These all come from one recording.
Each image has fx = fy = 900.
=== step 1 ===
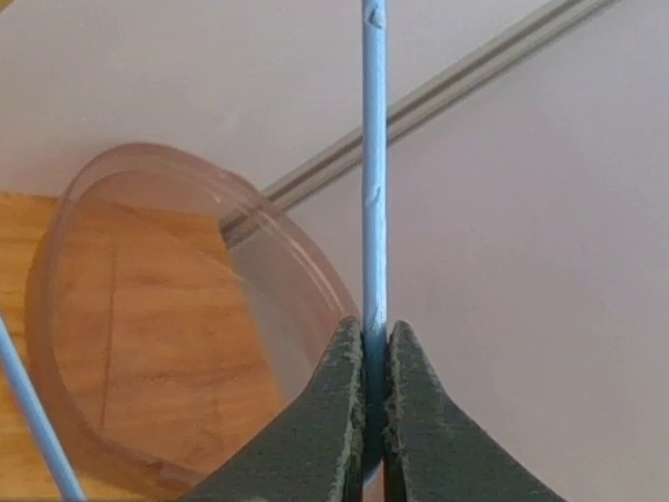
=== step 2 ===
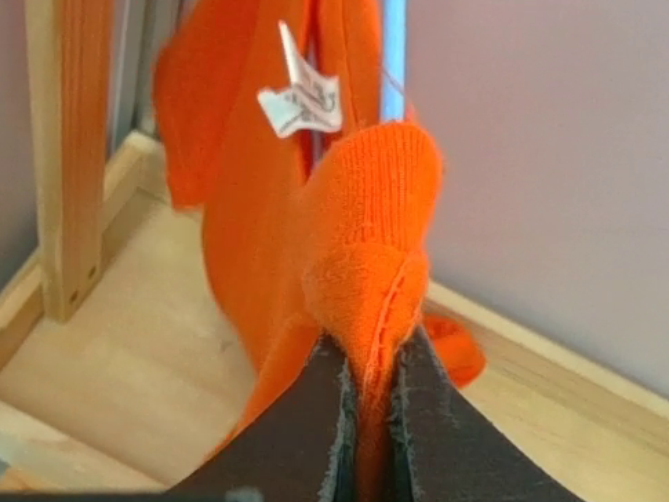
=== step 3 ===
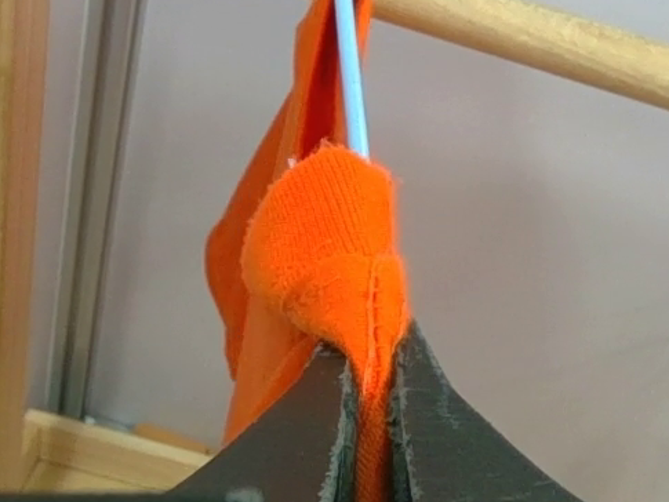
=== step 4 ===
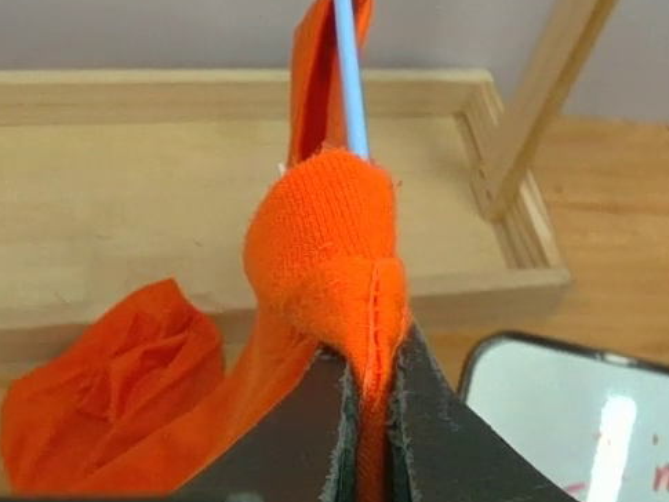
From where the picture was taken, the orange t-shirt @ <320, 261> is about 132 mm away.
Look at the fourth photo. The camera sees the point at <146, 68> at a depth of 796 mm.
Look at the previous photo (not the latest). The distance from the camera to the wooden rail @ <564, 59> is 395 mm.
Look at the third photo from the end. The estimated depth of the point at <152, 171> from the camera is 680 mm.
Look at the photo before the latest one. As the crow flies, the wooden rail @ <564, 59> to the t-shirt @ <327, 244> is 294 mm.
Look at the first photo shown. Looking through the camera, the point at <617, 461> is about 884 mm away.
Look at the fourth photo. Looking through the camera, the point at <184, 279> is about 689 mm away.
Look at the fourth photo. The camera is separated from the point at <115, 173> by 738 mm.
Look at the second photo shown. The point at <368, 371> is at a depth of 117 mm.
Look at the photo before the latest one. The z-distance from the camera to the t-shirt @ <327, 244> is 134 mm.
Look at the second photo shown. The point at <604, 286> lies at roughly 613 mm from the camera.
